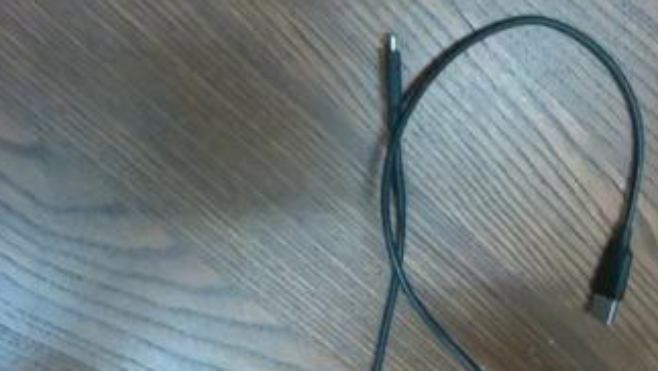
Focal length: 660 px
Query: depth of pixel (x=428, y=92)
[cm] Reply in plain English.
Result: Close to 29.6 cm.
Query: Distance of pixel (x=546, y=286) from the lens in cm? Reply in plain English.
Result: Maybe 32.1 cm.
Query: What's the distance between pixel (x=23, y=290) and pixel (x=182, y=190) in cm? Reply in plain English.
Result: Just about 8.4 cm.
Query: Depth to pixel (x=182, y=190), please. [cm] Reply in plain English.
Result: 30.3 cm, roughly.
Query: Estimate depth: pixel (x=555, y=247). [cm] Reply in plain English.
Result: It's roughly 31.6 cm from the lens.
